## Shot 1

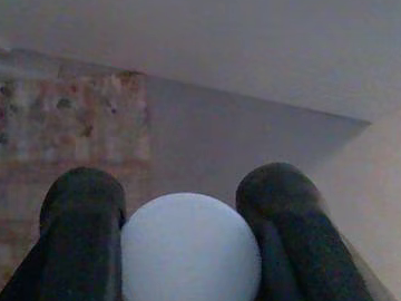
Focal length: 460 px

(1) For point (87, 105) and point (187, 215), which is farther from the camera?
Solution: point (87, 105)
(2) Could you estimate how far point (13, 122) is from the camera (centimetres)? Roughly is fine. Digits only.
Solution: 71
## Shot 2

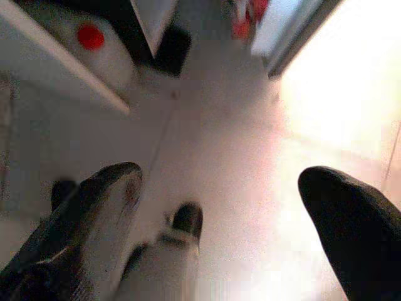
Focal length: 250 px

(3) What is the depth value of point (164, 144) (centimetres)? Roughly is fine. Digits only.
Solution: 62
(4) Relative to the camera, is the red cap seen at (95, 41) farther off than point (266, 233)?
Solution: No.
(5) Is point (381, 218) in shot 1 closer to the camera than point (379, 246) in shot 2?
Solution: No.
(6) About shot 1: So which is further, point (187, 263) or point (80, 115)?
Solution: point (80, 115)
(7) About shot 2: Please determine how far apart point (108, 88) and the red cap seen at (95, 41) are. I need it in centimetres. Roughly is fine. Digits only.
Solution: 10
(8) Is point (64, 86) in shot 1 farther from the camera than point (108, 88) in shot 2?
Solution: Yes.
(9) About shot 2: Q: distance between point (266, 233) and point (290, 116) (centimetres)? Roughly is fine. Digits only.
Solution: 29
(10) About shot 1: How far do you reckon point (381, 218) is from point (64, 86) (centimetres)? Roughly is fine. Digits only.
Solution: 50
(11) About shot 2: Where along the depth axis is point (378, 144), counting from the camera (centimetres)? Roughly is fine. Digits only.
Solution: 63
